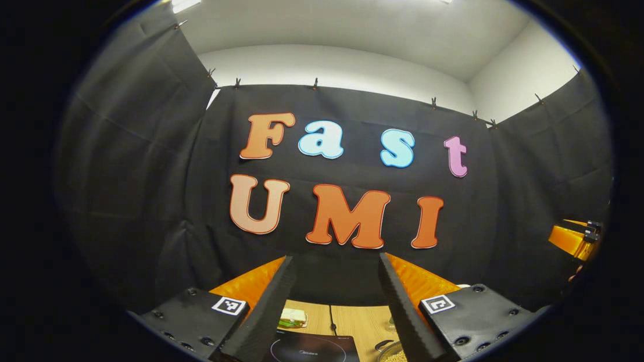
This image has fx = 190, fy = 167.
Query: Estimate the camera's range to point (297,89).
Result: 1031 millimeters.
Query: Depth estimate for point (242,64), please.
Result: 1932 millimeters.
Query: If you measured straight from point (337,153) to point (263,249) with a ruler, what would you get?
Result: 608 millimeters.
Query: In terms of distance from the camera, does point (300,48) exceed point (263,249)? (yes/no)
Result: Yes.
